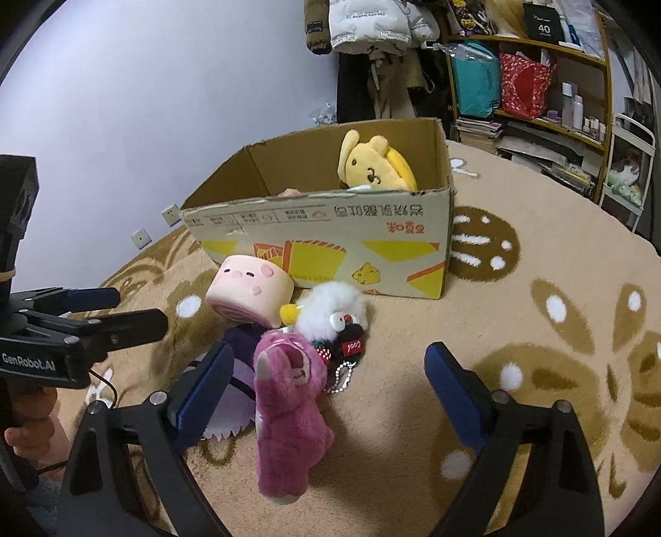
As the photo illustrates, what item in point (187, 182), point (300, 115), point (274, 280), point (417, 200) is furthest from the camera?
point (300, 115)

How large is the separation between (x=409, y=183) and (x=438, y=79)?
3.727ft

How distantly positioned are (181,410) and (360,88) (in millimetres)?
1202

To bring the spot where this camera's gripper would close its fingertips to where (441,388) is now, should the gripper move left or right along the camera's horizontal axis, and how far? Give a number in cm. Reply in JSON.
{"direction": "right", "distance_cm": 4.3}

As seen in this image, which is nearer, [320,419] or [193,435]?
[193,435]

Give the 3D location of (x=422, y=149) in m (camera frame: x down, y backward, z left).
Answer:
(-0.134, -0.238, -0.101)

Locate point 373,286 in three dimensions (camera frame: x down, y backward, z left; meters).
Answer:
(0.011, -0.221, -0.038)

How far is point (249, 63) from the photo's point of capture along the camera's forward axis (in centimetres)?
84.2

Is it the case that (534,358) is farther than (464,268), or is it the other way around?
(464,268)

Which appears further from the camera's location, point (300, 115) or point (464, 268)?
point (300, 115)

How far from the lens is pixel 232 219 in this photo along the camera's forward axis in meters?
0.199

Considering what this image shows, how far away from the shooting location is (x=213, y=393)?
83 mm

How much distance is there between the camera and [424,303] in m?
0.211

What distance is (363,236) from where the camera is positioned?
17.6 cm

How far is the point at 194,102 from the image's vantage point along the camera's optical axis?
2.739 feet

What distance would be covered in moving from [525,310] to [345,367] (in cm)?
16.5

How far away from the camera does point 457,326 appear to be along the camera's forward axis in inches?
7.37

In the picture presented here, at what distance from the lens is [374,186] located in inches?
9.40

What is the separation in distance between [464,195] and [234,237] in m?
0.285

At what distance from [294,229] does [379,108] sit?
1.095 metres

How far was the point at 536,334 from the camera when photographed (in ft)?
0.512

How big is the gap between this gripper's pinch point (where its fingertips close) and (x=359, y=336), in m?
0.066

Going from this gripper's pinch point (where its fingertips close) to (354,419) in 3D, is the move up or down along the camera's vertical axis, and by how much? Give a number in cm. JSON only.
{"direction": "down", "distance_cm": 6.8}

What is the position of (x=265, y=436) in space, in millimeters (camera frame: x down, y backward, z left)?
(92, -120, 36)

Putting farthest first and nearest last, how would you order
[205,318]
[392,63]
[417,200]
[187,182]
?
[187,182], [392,63], [205,318], [417,200]

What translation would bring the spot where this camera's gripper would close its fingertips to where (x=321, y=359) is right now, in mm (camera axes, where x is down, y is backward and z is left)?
(21, -38, 7)

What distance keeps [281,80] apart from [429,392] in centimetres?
134.0
